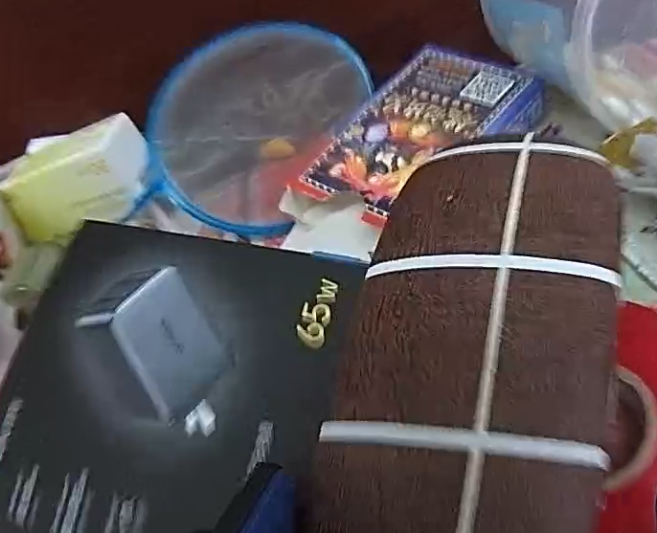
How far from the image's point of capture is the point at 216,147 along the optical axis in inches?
9.43

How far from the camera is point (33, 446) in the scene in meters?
0.137

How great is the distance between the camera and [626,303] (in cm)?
14.3

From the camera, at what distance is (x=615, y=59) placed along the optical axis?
0.164 m

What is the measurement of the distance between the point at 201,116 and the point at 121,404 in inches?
5.42

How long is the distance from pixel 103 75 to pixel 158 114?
4.6cm

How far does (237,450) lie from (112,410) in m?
0.036

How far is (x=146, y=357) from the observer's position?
146 mm

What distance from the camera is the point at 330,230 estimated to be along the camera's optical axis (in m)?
0.205

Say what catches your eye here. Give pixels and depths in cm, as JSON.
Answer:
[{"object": "brown plush roll", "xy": [464, 459], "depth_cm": 10.0}]

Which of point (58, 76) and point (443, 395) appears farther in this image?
point (58, 76)

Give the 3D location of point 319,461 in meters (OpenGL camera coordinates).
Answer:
(-0.003, -0.040, -0.118)

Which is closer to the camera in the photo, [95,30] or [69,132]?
[95,30]

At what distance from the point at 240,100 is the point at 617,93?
151 mm

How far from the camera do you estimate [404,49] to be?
25.4cm

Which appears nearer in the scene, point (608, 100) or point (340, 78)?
point (608, 100)

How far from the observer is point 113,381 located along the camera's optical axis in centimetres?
14.4

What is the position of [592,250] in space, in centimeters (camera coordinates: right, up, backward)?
(5.6, 0.4, -11.7)
